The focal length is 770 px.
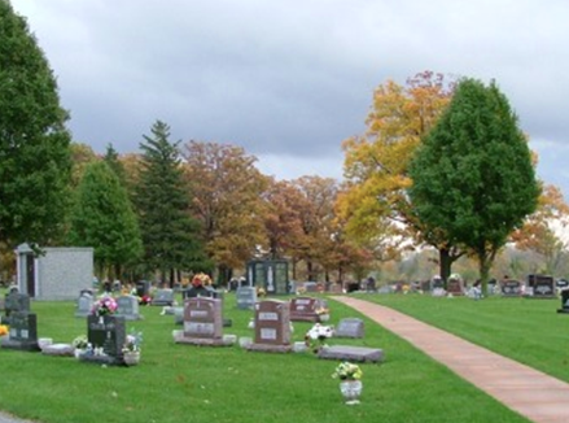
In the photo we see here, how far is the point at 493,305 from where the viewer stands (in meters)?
29.4

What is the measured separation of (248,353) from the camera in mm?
15402

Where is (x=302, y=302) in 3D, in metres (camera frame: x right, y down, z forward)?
(0.54, 2.72, 22.92)

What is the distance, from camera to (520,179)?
39149mm

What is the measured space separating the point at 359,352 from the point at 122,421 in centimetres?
569

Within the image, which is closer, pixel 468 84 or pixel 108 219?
pixel 468 84

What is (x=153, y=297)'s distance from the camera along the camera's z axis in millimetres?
36208

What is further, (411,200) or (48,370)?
(411,200)

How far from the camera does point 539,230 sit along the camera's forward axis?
163ft

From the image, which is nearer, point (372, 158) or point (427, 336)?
point (427, 336)

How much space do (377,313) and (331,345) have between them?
9.87 m

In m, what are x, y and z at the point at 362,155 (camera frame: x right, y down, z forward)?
(4.98, -3.61, 49.68)

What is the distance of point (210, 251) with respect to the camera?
214 ft

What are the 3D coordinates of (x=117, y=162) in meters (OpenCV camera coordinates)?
(-15.20, -4.41, 70.83)

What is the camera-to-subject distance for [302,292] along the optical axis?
42.5 m

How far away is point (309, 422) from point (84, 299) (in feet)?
66.2

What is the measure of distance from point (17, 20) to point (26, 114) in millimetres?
4320

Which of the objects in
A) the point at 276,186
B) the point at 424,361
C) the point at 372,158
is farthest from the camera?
the point at 276,186

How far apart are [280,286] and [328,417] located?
35.3 metres

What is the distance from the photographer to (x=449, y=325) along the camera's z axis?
65.6 feet

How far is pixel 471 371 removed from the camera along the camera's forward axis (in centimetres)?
1207

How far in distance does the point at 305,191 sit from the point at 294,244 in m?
6.37

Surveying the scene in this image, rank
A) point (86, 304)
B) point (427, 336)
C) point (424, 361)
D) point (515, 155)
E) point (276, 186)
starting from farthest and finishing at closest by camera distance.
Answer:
point (276, 186), point (515, 155), point (86, 304), point (427, 336), point (424, 361)
